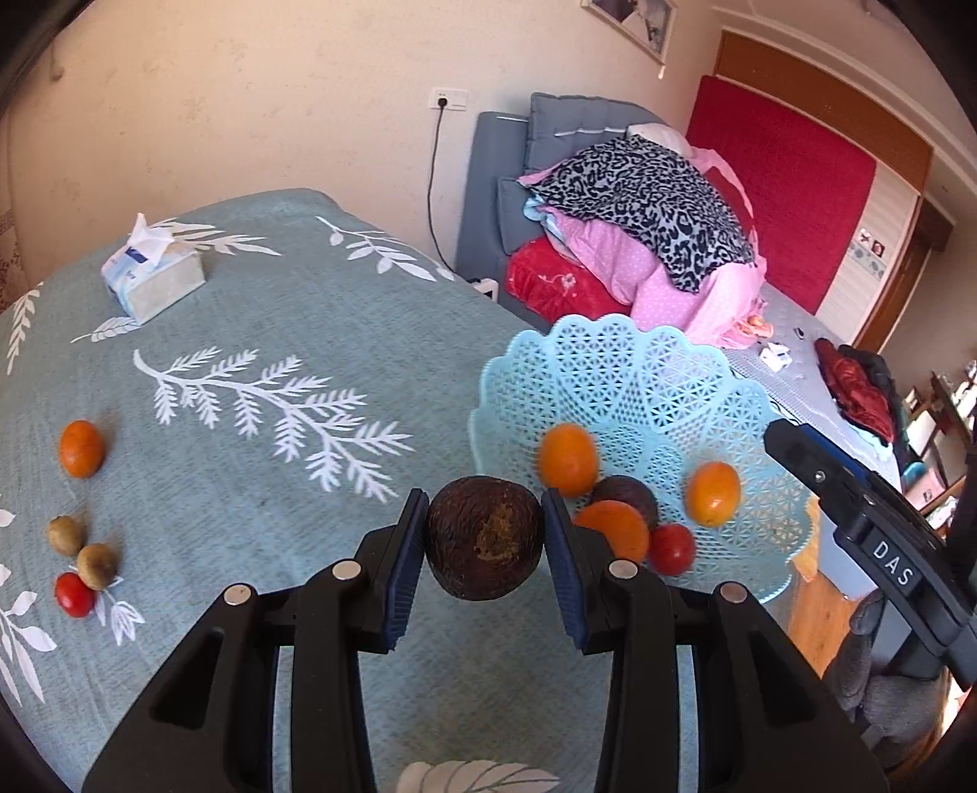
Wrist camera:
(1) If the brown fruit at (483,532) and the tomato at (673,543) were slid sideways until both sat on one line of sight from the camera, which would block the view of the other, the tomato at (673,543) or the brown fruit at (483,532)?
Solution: The brown fruit.
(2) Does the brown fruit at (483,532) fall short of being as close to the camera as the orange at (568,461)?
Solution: No.
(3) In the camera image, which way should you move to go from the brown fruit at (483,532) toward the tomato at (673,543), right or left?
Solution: Right.
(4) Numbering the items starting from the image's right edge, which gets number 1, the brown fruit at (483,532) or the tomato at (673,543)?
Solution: The tomato.
